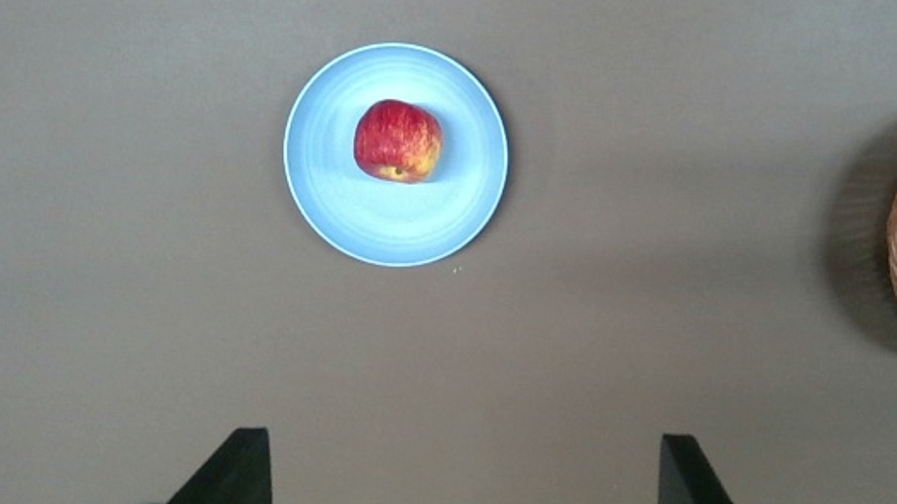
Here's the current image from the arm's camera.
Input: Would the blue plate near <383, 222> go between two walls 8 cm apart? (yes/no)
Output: no
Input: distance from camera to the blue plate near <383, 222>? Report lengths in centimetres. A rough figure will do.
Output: 61 cm
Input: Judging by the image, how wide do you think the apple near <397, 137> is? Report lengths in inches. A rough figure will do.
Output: 3 in
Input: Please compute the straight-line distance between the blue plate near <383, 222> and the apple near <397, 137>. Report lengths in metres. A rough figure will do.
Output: 0.11 m
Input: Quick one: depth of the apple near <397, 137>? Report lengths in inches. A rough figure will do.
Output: 21 in
